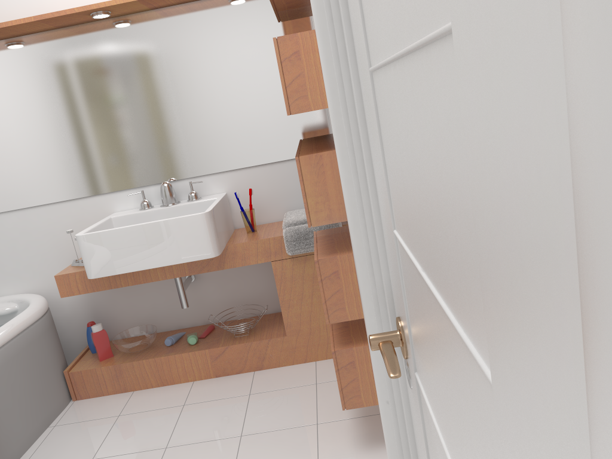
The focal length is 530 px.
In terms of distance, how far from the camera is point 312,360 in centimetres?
281

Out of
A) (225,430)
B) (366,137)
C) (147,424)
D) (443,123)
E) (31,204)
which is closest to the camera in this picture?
(443,123)

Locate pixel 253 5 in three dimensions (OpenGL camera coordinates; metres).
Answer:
(-0.27, 1.16, -2.73)

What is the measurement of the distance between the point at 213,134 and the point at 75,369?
1475mm

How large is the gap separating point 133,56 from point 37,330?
1.50 m

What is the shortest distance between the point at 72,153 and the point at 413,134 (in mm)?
2845

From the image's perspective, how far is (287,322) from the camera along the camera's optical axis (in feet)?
9.07

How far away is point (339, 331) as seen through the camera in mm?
2069

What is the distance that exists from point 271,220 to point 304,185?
124 cm

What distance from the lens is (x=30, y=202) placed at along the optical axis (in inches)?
117

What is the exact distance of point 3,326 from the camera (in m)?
2.52

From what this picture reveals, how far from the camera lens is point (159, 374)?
284 centimetres

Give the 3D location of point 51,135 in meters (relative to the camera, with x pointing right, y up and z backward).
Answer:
(-1.39, 0.51, -2.89)

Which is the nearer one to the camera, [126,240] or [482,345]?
[482,345]

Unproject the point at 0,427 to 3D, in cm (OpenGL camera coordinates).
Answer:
(-134, -87, -233)

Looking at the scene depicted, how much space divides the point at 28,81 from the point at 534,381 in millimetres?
3151

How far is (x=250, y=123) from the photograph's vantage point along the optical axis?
2870mm

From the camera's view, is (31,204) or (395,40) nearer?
(395,40)

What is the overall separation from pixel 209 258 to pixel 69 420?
1.08 metres

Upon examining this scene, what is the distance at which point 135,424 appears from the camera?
2.53 m

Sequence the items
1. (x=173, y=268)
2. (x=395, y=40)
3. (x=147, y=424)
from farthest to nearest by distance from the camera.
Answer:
(x=173, y=268) → (x=147, y=424) → (x=395, y=40)

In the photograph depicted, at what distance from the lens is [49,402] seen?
2.69 metres

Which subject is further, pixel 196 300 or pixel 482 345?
pixel 196 300
